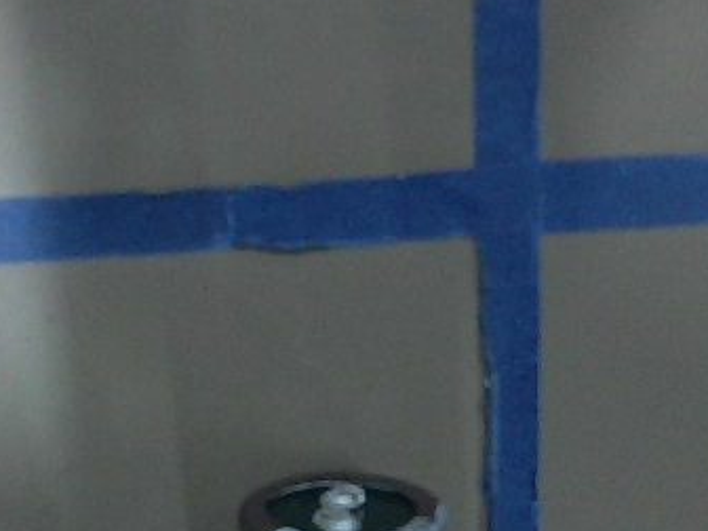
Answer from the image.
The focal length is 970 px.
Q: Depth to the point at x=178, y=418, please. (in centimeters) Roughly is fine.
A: 16
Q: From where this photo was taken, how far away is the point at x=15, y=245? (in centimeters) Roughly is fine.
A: 15
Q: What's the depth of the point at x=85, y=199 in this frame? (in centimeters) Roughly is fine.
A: 15
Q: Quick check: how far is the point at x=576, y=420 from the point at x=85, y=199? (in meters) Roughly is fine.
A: 0.09
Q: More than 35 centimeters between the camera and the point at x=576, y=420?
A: nope
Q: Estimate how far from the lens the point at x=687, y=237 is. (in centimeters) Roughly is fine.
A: 16
